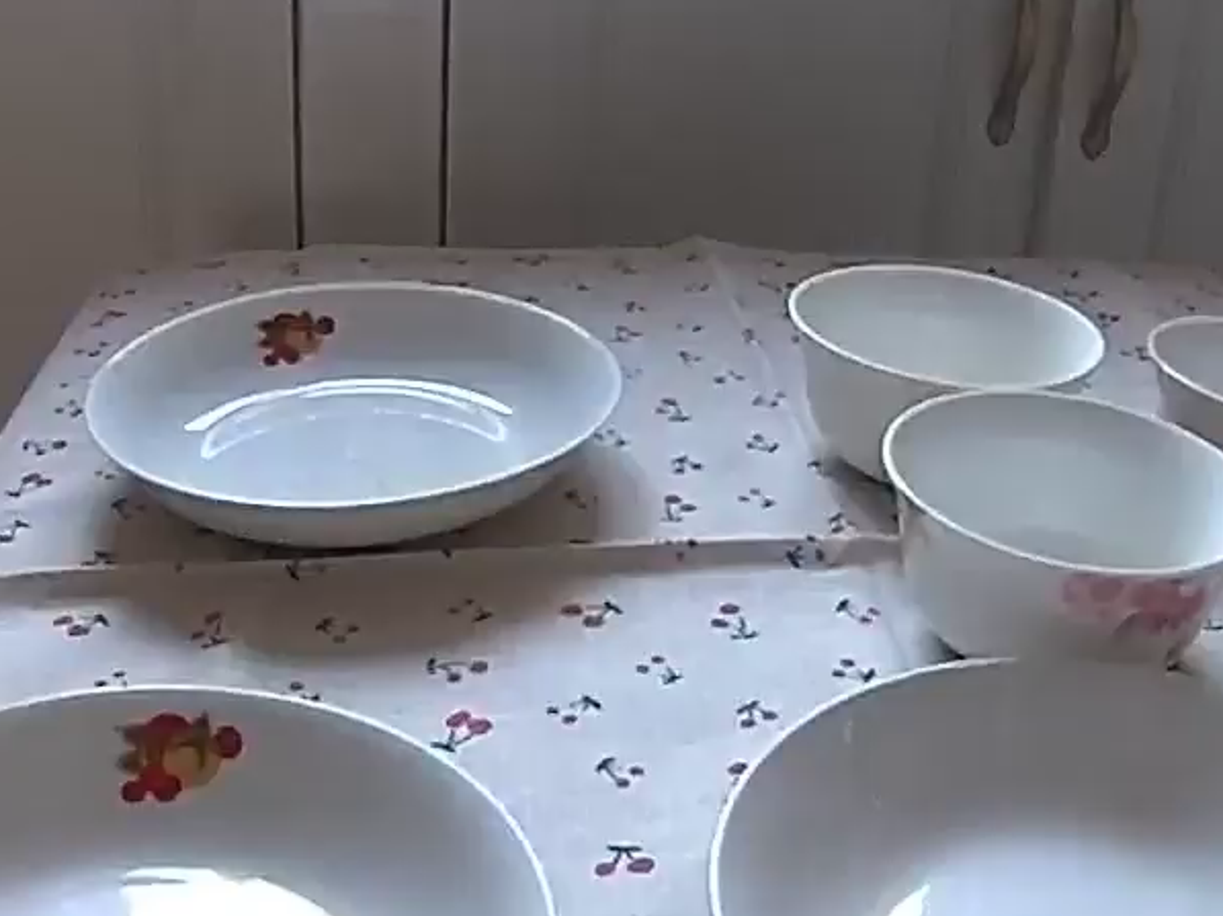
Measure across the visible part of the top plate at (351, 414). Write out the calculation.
True span: about 17.7 cm
Opposite edges: (89, 414), (609, 414)
Span in the image = 609 - 89 = 520 px
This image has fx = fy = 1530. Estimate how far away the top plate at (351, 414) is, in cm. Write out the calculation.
Distance = focal length * true span / span in the image = 1530 * 17.7 / 520 = 52.1 cm
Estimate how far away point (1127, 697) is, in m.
0.373
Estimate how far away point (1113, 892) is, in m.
0.345
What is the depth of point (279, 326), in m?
0.572
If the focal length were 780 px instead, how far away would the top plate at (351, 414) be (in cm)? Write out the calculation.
Distance = focal length * true span / span in the image = 780 * 17.7 / 520 = 26.6 cm
